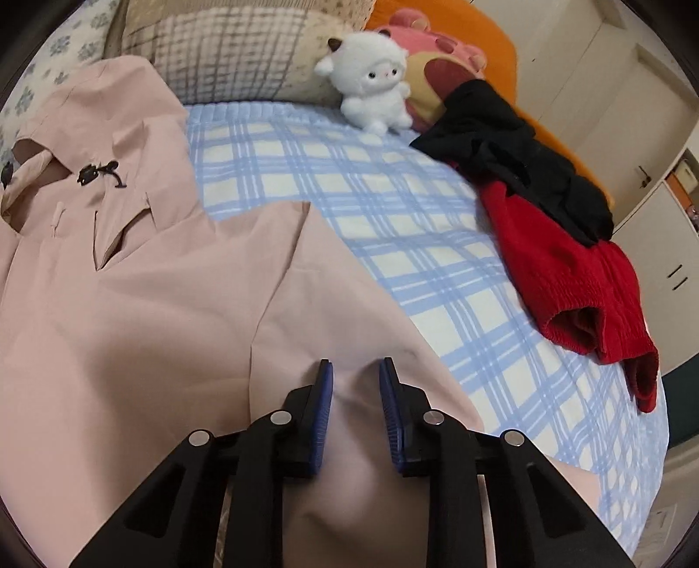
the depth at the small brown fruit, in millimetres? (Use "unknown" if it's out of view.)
unknown

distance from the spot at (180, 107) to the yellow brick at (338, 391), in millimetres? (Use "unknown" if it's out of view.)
unknown

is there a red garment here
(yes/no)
Yes

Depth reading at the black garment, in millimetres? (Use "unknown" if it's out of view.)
333

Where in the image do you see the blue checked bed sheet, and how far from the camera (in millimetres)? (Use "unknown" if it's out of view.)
(393, 196), 246 millimetres

